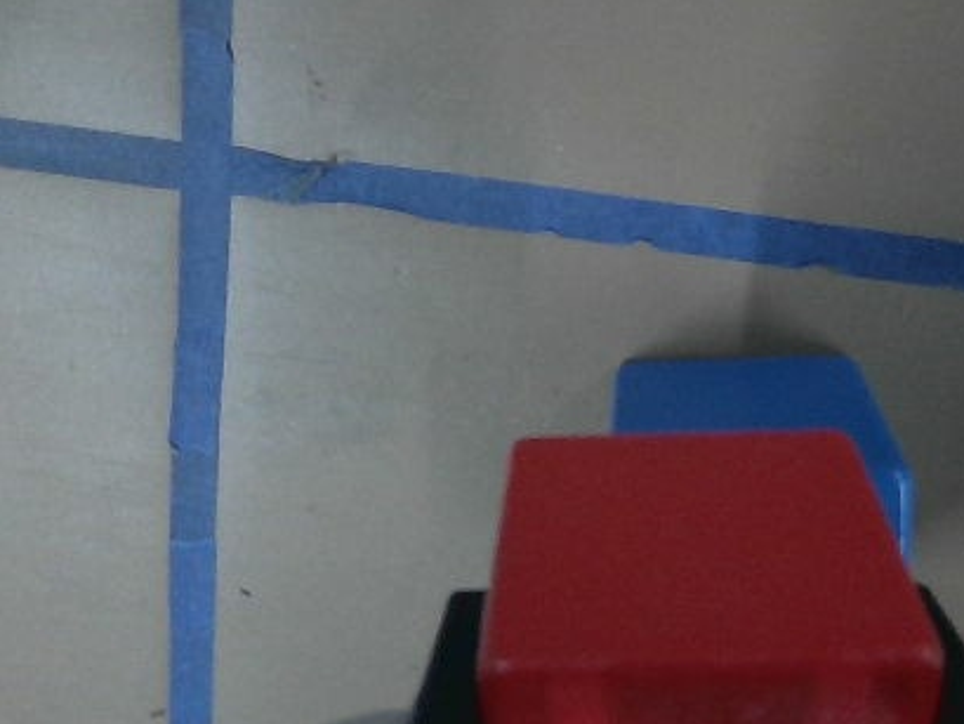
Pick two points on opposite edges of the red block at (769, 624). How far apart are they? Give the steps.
True span ≈ 4.9 cm
Edge pixels: (484, 624), (929, 624)
Span in pixels = 929 − 484 = 445 px
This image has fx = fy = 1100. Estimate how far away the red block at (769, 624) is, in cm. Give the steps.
Depth = focal length × true span / span in pixels = 1100 × 4.9 / 445 = 12.1 cm
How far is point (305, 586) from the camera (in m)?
0.242
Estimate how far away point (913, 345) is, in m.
0.221
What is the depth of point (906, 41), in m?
0.204
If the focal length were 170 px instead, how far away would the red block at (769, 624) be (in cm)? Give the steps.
Depth = focal length × true span / span in pixels = 170 × 4.9 / 445 = 1.9 cm
